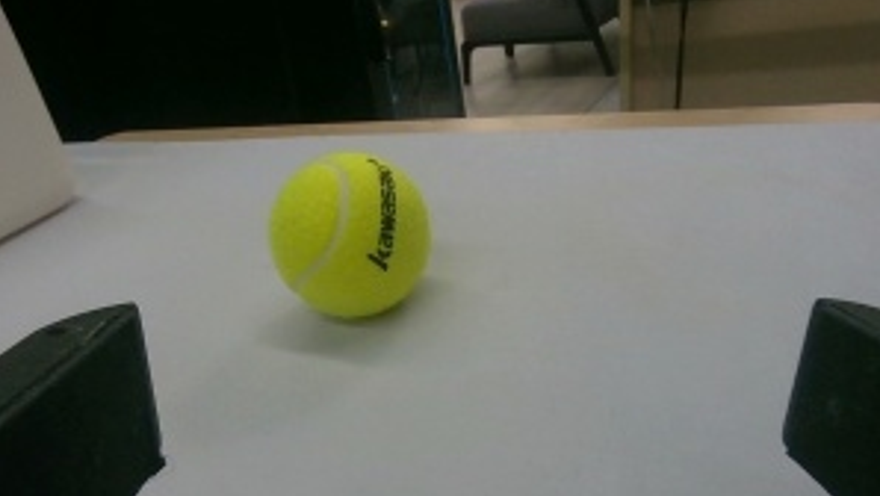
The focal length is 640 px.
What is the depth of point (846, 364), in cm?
8.0
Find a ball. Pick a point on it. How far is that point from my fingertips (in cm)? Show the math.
Where the fingertips would meet: pixel (474, 373), depth: about 11.2 cm
Ball: pixel (349, 234), depth: about 23.6 cm
Ahead = object depth - fingertip depth = 23.6 - 11.2 = 12.4 cm
Right of the fingertips: about -3.6 cm
Down from the fingertips: about -4.4 cm
Total distance = sqrt(ahead^2 + right^2 + down^2) = sqrt(12.4^2 + (-3.6)^2 + (-4.4)^2) = 13.6 cm
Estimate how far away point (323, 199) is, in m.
0.24
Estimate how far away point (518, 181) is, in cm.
37.3
